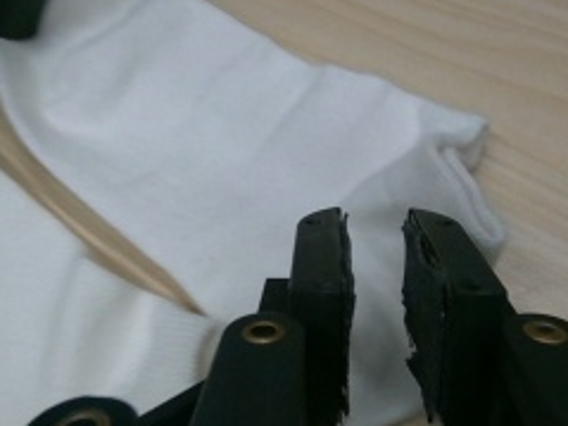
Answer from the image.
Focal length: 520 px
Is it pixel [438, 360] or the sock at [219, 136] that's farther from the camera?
It's the sock at [219, 136].
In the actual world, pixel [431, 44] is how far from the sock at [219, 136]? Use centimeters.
It's about 7.4cm.
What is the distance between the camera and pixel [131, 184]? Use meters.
About 0.159m from the camera.
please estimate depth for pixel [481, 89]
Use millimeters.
About 152mm.
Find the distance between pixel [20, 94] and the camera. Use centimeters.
Looks like 18.3cm.
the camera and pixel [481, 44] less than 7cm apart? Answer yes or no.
no
